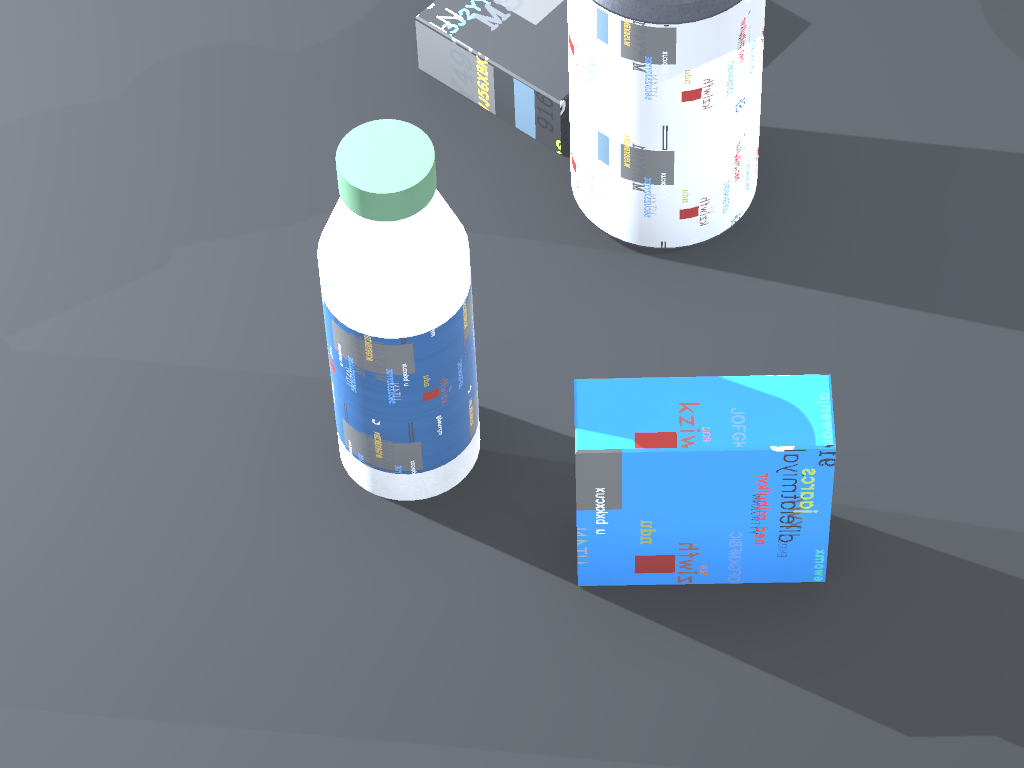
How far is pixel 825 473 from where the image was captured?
1.048 meters

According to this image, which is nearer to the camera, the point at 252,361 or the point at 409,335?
the point at 409,335

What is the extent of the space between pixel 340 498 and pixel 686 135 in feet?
0.551

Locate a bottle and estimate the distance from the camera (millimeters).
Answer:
(398, 318), 1044 millimeters

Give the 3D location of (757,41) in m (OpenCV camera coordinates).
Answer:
(0.082, -0.114, 1.123)

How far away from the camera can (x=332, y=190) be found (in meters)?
1.205

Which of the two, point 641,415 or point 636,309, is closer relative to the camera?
point 641,415

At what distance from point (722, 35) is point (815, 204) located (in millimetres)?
114

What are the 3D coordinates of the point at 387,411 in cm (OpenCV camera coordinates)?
(-4.0, 0.9, 108.2)

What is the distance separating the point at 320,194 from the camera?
1.204 metres

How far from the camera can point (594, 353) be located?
1.156 m

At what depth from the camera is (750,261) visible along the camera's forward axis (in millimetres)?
1179

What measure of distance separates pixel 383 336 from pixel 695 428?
0.332 ft

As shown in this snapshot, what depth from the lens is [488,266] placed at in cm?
118.1

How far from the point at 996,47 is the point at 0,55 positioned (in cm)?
36.7

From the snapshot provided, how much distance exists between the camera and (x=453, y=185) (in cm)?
120.5

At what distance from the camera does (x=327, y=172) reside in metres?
1.210

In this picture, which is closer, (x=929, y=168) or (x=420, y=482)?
(x=420, y=482)
